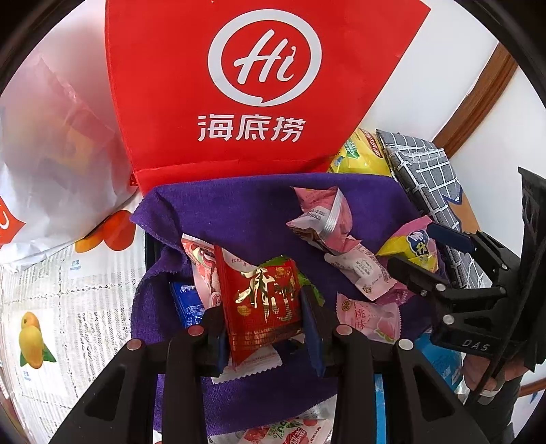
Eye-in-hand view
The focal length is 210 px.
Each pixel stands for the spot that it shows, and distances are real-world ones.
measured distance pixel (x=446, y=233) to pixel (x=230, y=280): 0.206 metres
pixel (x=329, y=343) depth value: 0.072 metres
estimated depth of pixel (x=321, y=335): 0.075 metres
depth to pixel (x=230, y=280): 0.099 metres
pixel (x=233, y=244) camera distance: 0.198 metres
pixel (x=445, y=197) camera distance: 0.315 metres
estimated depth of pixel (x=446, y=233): 0.154 metres
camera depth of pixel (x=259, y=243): 0.205 metres
